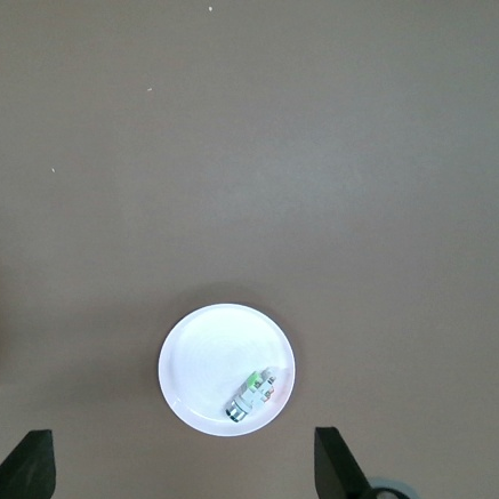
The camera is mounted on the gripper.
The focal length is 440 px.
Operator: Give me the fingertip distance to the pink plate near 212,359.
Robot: ~44.3 centimeters
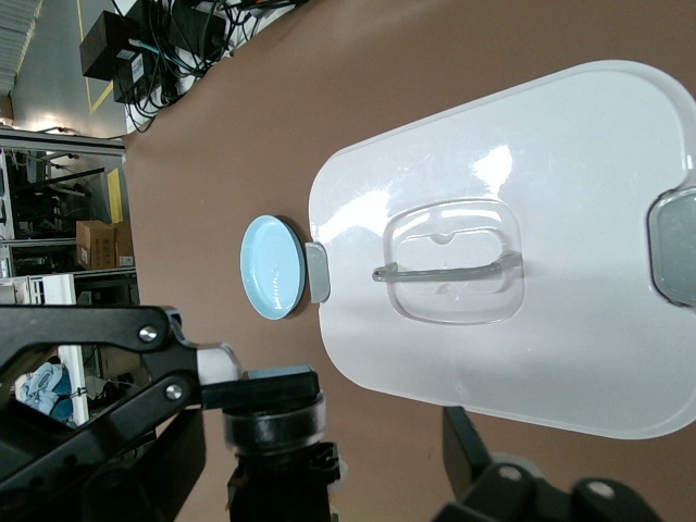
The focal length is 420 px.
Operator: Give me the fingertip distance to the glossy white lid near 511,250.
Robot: ~19.6 centimeters
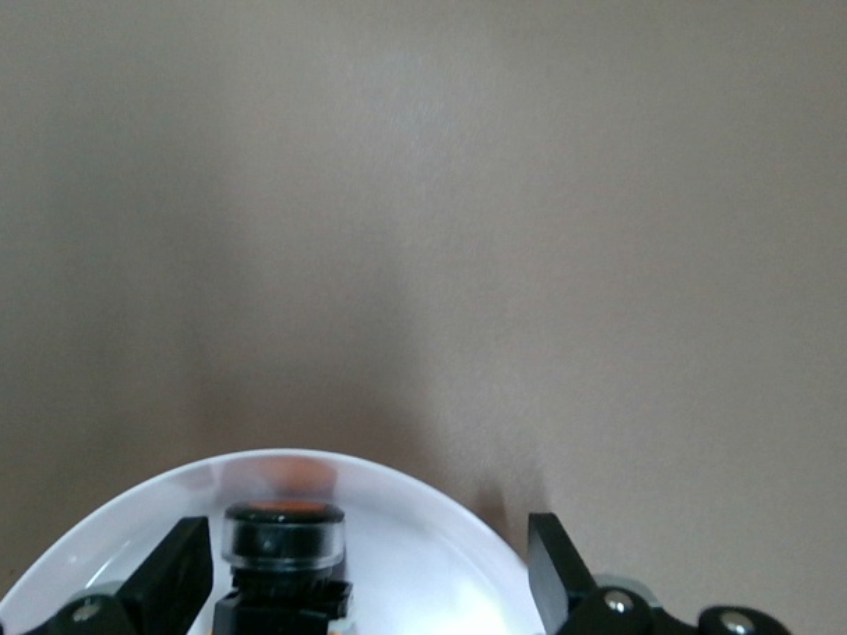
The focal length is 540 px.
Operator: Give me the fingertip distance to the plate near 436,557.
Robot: ~2.2 centimeters
